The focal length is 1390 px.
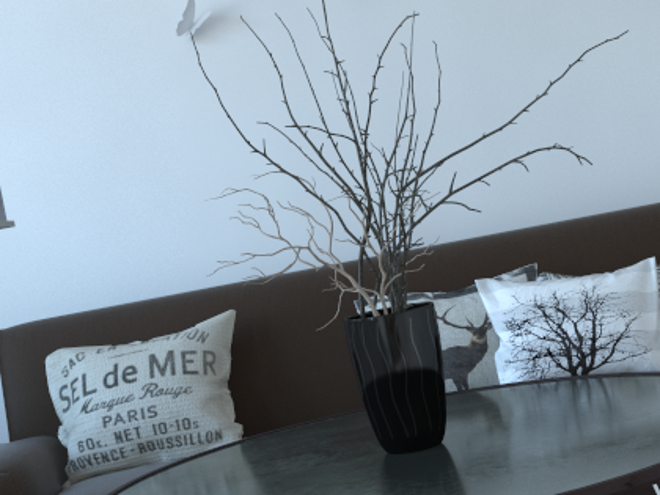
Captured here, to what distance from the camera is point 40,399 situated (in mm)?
3720

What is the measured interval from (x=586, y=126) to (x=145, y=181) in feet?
4.15

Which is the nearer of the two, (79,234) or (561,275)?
(561,275)

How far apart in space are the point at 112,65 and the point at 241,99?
379 mm

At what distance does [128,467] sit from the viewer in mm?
3491

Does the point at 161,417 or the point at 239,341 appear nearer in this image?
the point at 161,417

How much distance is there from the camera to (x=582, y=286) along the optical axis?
3.42m

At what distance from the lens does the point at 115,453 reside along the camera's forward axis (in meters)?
3.48

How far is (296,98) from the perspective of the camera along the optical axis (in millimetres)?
3958

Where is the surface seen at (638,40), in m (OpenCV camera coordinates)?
(0.88, -0.59, 3.94)

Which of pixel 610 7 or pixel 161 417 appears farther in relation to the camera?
pixel 610 7

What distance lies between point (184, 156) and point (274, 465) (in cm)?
140

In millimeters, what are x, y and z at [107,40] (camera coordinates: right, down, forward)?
(-631, -589, 3966)

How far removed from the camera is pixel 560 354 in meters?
3.36

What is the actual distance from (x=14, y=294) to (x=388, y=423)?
5.59ft

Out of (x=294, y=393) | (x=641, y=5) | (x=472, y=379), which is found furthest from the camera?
(x=641, y=5)

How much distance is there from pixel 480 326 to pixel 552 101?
32.3 inches

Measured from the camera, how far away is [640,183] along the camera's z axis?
3945 mm

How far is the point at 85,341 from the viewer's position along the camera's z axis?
3.74 m

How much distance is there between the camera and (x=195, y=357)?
356 cm

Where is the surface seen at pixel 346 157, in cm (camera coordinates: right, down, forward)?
(5, -25, 396)

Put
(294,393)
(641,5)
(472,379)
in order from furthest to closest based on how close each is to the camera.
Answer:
(641,5) > (294,393) > (472,379)

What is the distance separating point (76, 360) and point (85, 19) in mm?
1002
